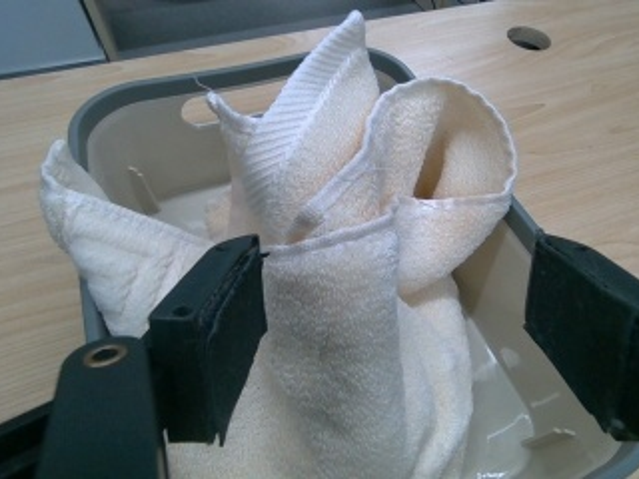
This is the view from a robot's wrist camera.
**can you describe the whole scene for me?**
a light beige plastic bin with a grey rim sits on a wood-grain tabletop, with off-white terry cloth crumpled up inside it. two dark gripper fingers come in from the left and right sides. there's a round hole in the tabletop near the top right.

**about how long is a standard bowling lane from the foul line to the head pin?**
about 60 feet

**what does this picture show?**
a robot gripper's dark fingers reach toward cream-colored terry cloth bunched up in a plastic bin on a wooden-looking table.

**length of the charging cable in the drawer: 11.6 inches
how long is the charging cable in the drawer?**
11.6 inches

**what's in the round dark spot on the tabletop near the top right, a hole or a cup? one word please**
hole

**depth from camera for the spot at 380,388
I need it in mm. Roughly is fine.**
Around 140 mm.

